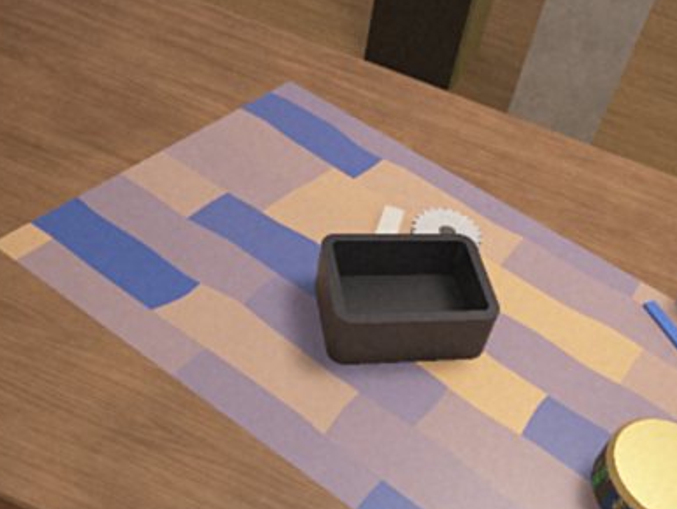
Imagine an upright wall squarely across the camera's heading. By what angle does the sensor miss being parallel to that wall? 43 deg
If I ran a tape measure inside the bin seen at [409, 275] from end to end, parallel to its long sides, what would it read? 103 mm
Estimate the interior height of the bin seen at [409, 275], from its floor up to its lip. 37 mm
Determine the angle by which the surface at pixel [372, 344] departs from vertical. 0 deg
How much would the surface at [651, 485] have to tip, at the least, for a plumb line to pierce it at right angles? 0 deg
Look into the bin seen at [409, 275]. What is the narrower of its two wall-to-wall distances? 72 mm
